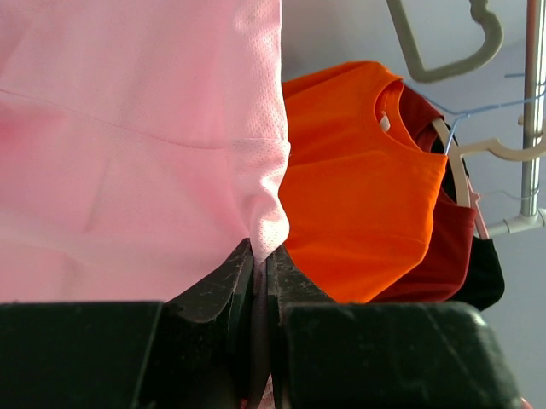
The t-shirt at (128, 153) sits 7.1 inches from the camera.
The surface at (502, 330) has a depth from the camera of 23.4 inches.
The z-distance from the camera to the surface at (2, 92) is 6.7 inches.
